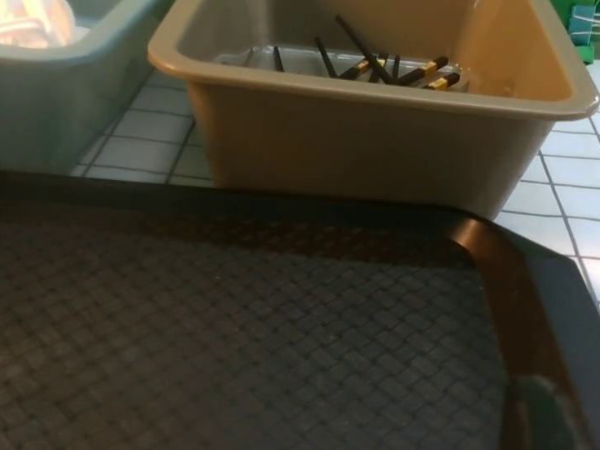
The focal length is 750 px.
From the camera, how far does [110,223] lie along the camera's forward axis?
401mm

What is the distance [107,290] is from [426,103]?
173mm

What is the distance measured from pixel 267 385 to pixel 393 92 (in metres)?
0.149

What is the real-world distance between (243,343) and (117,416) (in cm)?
6.2

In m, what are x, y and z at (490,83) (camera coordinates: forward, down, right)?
(0.545, -0.103, 0.139)

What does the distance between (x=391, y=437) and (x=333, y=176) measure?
6.35 inches

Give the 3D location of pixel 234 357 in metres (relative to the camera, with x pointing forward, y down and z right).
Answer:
(0.323, 0.057, -0.028)

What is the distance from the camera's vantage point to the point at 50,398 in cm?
30.0

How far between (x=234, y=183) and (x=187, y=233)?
0.043 metres

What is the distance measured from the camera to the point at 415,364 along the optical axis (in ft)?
1.068

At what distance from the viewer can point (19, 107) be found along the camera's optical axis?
0.396 m

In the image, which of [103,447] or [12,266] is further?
[12,266]

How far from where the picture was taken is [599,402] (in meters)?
0.283

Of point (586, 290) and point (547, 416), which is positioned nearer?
point (547, 416)

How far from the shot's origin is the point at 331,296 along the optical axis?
361mm

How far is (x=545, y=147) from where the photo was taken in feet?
1.692

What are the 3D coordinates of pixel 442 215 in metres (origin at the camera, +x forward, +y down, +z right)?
(0.409, -0.005, 0.078)

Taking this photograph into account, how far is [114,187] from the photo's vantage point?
1.361 ft

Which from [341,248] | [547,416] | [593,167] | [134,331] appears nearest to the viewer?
[547,416]

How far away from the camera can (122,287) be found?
0.359 m

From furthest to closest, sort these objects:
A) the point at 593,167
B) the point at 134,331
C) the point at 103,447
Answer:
1. the point at 593,167
2. the point at 134,331
3. the point at 103,447

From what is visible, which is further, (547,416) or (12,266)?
(12,266)

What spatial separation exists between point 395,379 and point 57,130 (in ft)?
0.753
